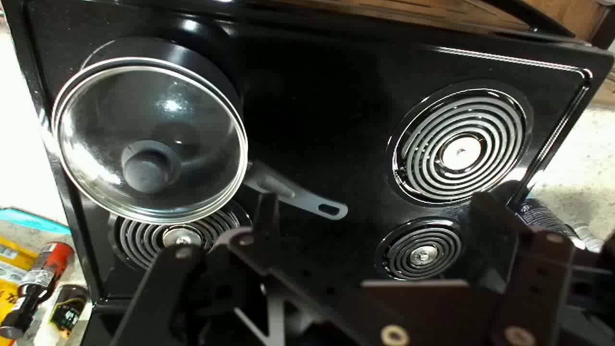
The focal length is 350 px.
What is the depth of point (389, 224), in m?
0.641
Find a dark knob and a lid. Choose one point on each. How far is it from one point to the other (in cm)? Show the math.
Dark knob: at (148, 165), depth ≈ 33.7 cm
Lid: at (178, 171), depth ≈ 36.6 cm
Difference in the image plane ≈ 1.9 cm
Depth difference = 36.6 - 33.7 = 2.9 cm
Total distance = √(difference in the image plane² + depth difference²) = √(1.9² + 2.9²) = 3.5 cm
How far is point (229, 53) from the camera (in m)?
0.428
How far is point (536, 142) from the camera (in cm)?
56.8
